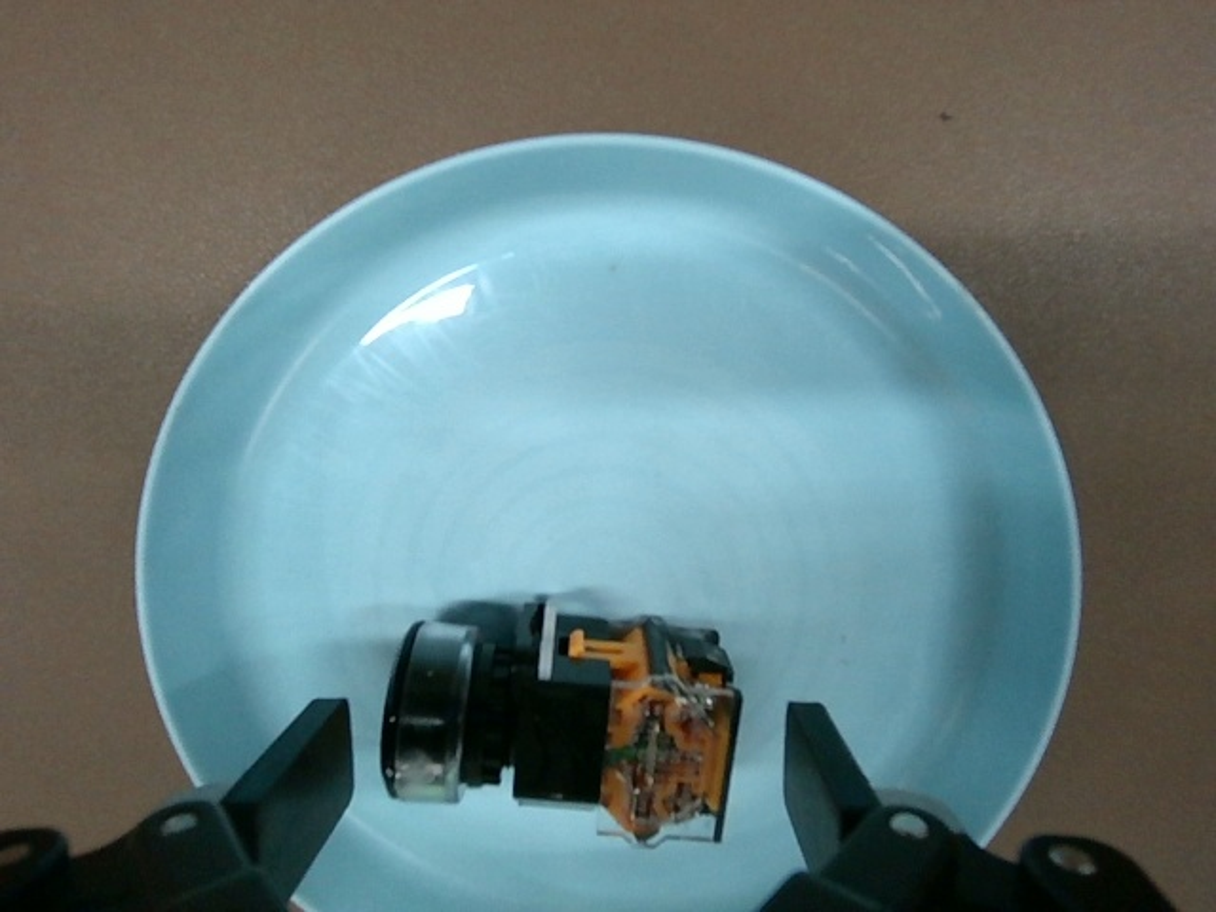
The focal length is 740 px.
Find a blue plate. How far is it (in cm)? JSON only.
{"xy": [627, 342], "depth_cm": 14.7}
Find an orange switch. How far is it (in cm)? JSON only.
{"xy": [570, 732], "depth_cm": 13.8}
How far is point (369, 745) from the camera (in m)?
0.167
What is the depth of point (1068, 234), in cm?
14.7
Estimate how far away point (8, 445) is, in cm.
16.0
